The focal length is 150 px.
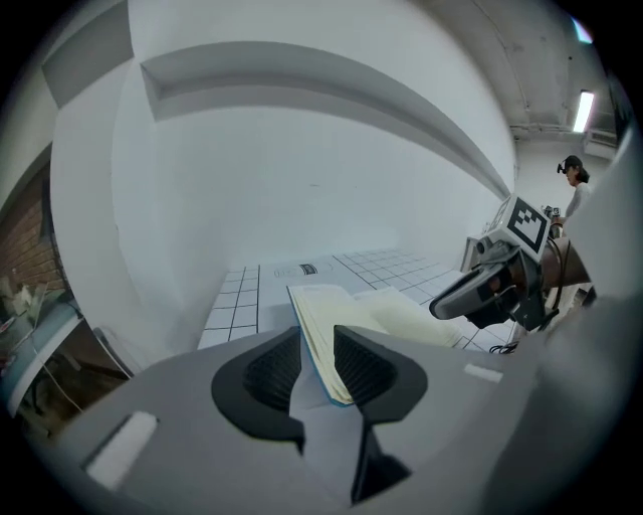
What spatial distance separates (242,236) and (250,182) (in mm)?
178

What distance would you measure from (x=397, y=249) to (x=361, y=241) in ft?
0.72

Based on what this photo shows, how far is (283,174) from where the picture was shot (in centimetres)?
45.1

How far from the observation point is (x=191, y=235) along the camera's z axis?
0.40 meters

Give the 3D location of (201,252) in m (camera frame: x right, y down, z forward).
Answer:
(-0.402, -0.010, 0.432)

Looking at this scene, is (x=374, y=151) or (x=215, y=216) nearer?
(x=215, y=216)

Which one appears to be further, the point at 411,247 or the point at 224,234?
the point at 411,247

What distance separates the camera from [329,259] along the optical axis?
1.942 ft

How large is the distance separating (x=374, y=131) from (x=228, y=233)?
679 millimetres

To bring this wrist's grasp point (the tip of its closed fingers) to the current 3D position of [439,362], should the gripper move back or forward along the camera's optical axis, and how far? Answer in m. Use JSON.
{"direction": "back", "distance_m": 0.063}

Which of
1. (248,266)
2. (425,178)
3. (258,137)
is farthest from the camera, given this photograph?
(425,178)

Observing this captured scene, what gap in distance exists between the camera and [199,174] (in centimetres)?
35.3

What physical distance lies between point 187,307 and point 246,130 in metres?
0.65

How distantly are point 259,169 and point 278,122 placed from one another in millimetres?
169

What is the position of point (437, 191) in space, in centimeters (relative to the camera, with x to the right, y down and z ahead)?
(70.6, -39.2, 74.7)

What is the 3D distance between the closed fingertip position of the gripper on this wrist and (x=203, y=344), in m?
0.25

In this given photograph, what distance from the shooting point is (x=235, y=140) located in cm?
35.7

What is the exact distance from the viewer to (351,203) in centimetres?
57.9

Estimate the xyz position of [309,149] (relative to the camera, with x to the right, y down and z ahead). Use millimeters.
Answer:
(-38, -360, 449)

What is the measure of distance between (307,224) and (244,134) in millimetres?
367

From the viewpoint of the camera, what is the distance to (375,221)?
2.136 feet

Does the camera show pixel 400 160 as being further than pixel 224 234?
Yes

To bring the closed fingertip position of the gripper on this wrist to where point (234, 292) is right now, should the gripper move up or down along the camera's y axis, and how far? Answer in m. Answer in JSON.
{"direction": "down", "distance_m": 0.043}

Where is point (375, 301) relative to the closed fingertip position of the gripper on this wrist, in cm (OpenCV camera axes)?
(11.3, 4.8, 21.0)

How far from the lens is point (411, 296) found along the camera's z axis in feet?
1.14

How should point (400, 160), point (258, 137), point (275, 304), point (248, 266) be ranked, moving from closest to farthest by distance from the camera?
point (275, 304)
point (258, 137)
point (248, 266)
point (400, 160)

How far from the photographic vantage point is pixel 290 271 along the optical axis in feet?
1.61
